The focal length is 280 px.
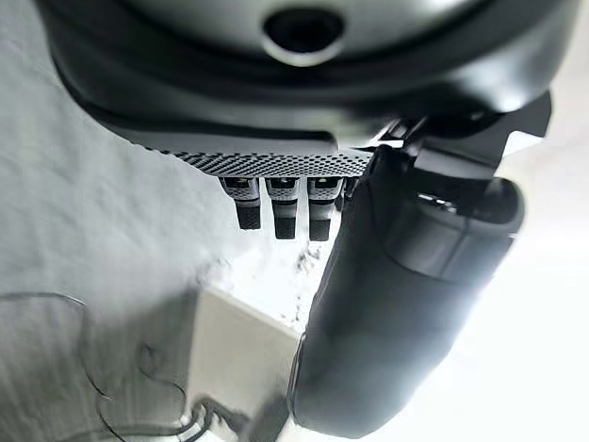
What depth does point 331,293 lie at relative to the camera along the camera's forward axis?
0.068 meters

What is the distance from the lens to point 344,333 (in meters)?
0.067

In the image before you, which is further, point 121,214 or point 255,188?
point 121,214

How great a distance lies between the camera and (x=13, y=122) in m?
0.522

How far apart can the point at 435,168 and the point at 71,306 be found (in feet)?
3.105

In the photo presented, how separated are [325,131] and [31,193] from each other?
75.2cm

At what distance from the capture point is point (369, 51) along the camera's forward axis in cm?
3.9

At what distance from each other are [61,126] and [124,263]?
1.324 feet

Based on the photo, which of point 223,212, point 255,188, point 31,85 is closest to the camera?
point 255,188

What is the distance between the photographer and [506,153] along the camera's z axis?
1.78 inches

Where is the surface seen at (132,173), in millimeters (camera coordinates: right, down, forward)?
(-419, -121, 761)

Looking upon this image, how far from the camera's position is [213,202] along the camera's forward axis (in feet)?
3.699

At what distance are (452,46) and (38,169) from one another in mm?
758

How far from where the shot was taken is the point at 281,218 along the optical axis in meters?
0.208

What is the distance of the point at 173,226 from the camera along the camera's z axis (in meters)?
0.974

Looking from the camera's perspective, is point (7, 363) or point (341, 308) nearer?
point (341, 308)

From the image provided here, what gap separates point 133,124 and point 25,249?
77.8cm

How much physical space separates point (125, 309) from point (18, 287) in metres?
0.329

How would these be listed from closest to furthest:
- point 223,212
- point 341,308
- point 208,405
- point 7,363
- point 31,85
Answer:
point 341,308
point 31,85
point 7,363
point 208,405
point 223,212

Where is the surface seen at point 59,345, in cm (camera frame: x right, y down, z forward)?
(-61.2, 32.6, 75.2)

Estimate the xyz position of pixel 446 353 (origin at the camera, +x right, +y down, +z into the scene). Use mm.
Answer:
(33, 29, 60)

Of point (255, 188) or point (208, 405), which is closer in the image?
point (255, 188)

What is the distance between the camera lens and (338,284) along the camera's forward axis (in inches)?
2.54
